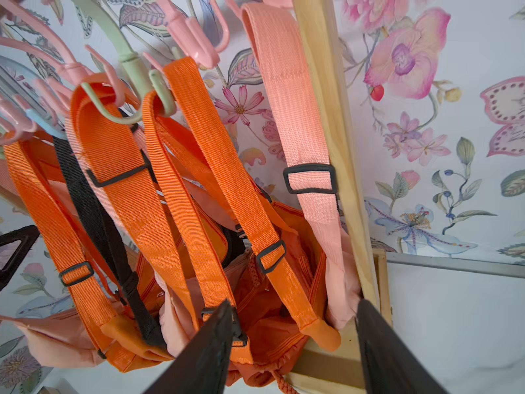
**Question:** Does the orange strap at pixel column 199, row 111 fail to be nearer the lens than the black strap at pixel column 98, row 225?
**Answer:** no

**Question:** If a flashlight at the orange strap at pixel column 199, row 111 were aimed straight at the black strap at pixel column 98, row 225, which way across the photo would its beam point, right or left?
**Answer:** left

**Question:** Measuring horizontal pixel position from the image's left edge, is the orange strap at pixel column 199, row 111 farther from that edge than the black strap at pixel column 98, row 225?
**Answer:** yes

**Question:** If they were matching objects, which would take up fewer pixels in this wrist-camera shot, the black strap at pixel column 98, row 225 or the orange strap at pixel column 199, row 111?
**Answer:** the black strap

